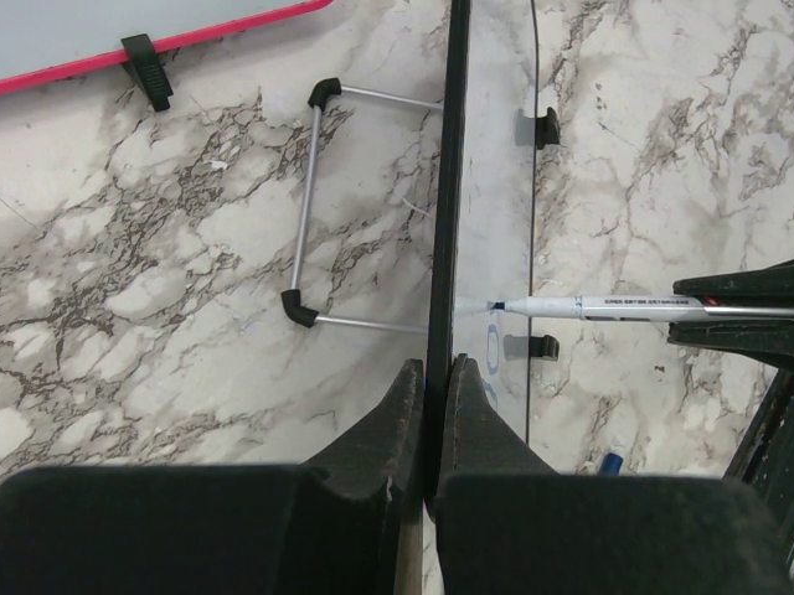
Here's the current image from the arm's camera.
Q: Looking through the wrist camera, on which side of the gripper would you find the marker at (624, 309): right or left?
A: right
Q: Which image direction, right or left, takes a centred tool toward the marker at (624, 309)?
A: right
